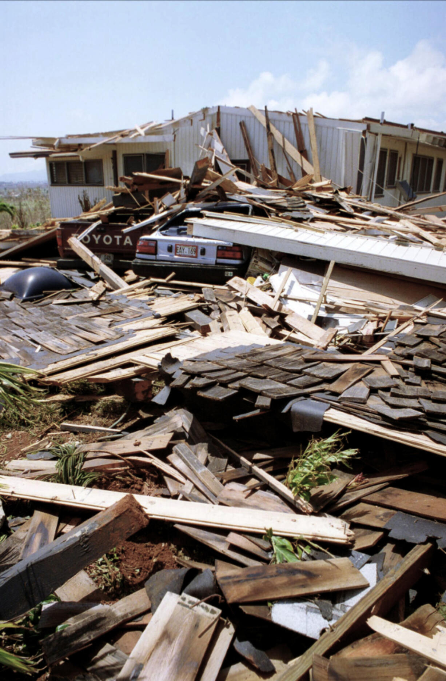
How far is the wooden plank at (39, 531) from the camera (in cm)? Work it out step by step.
Opposite edges: (42, 508), (26, 557)
Actual size ≈ 38.2 cm
Size in the image = sqrt((42 - 26)^2 + (557 - 508)^2) = 52 px
Focal length ≈ 490 px
Depth = focal length * actual size / size in the image = 490 * 38.2 / 52 = 360.0 cm
